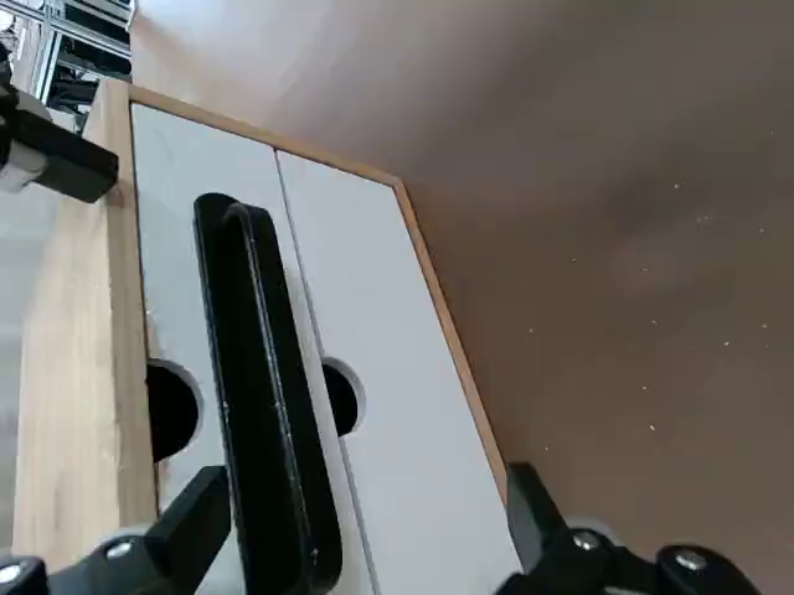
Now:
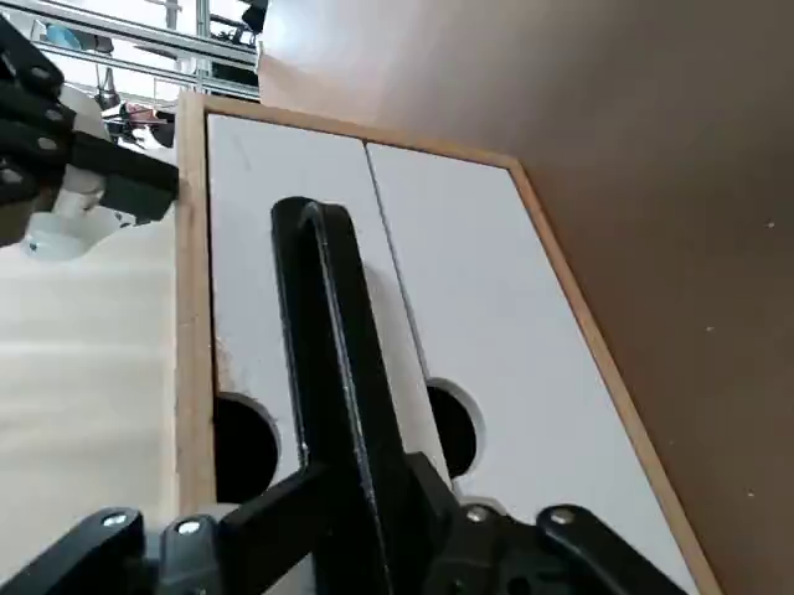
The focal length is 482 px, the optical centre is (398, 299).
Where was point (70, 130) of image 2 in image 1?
[15, 107]
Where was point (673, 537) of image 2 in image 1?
[494, 475]
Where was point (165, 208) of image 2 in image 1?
[101, 192]
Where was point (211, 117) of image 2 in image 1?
[134, 106]
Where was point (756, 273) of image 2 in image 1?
[560, 287]
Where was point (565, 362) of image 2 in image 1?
[427, 346]
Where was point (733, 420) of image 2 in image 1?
[539, 391]
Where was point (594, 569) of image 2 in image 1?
on the gripper
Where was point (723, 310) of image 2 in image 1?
[539, 312]
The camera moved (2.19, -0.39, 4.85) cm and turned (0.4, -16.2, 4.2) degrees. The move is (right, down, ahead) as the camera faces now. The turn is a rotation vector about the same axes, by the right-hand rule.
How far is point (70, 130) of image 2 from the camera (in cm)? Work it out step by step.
Same point in image 1: (15, 107)
Lens distortion: small
Without the rotation = (15, 107) rotated by (-0.4, 16.2, -4.2) degrees = (191, 160)
Parallax in x = 191 − 70 = 121 px
Pixels from centre = 191 − 398 = -207 px
Depth = (focal length × move right − pixels from centre × move ahead) ÷ parallax = (482 × 2.19 − (-207) × 4.85) ÷ 121 = (1055.58 − (-1003.95)) ÷ 121 = 2059.53 ÷ 121 = 17.0 cm
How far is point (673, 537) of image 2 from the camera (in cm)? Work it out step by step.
Same point in image 1: (494, 475)
Lens distortion: small
Without the rotation = (494, 475) rotated by (-0.4, 16.2, -4.2) degrees = (664, 485)
Parallax in y = 485 − 537 = -52 px
Pixels from centre = 485 − 299 = 186 px
Depth = (focal length × move down − pixels from centre × move ahead) ÷ parallax = (482 × (-0.39) − 186 × 4.85) ÷ (-52) = (-187.98 − 902.1) ÷ (-52) = -1090.08 ÷ (-52) = 21.0 cm
